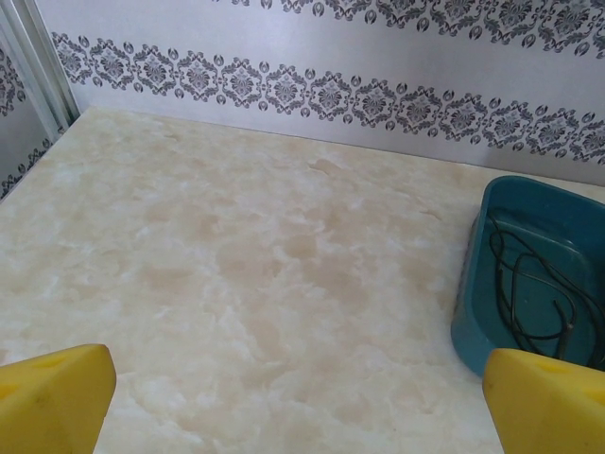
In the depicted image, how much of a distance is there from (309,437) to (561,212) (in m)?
0.379

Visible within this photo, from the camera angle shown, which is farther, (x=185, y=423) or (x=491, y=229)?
(x=491, y=229)

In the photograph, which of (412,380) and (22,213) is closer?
(412,380)

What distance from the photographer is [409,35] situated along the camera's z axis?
42.5 centimetres

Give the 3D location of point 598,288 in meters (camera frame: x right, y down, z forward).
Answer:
(0.334, 0.064, 0.406)

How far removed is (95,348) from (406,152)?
52.1 cm

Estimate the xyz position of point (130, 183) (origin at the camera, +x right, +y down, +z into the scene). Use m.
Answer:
(-0.206, -0.059, 0.462)

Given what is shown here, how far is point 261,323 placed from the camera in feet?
1.174

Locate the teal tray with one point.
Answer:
(473, 312)

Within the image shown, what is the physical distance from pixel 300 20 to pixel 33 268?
15.59 inches

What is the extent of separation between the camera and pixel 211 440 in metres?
0.291

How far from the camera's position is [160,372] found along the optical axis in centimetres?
32.1

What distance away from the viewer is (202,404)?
1.009 feet

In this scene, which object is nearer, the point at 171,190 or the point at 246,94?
the point at 171,190

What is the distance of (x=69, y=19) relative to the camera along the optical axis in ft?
1.514

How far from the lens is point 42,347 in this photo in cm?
32.6

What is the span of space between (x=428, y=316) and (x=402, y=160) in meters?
0.246

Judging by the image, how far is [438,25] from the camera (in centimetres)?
41.3
